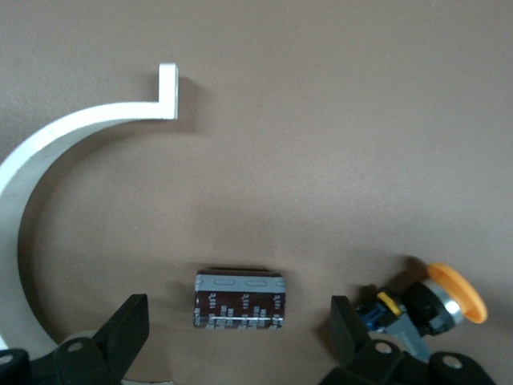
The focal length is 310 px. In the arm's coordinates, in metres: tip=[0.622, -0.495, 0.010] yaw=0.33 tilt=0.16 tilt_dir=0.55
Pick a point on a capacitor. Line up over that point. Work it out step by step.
Capacitor: pixel (239, 300)
Going straight down, the gripper lands at: (239, 313)
Gap right in the image ≈ -0.002 m
Gap up in the image ≈ 0.013 m
Image right, in the arm's axes = (cos(yaw), sin(yaw)) = (cos(0.33), sin(0.33)) = (0.946, 0.324)
Image up, in the arm's axes = (-sin(yaw), cos(yaw)) = (-0.324, 0.946)
Move = gap right × image right + gap up × image up = -0.002 × (0.946, 0.324) + 0.013 × (-0.324, 0.946) = (-0.006, 0.012) m
Goal = tip + move = (0.622, -0.495) + (-0.006, 0.012) = (0.616, -0.483) m
Length of the move = √((-0.006)² + 0.012²) = 0.013 m
Lined up already (within 0.02 m)? 0.013 < 0.02, so yes
